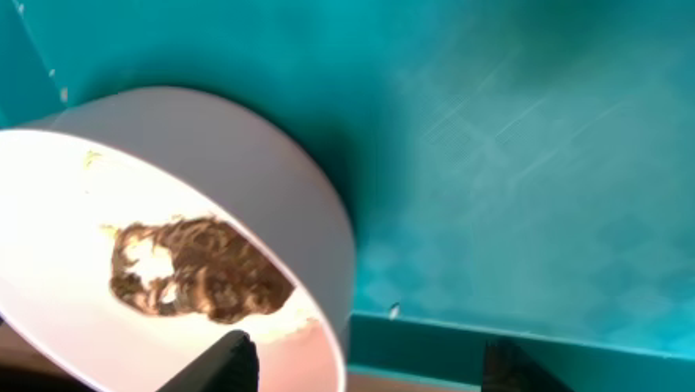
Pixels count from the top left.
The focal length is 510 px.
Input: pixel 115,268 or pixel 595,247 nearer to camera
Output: pixel 595,247
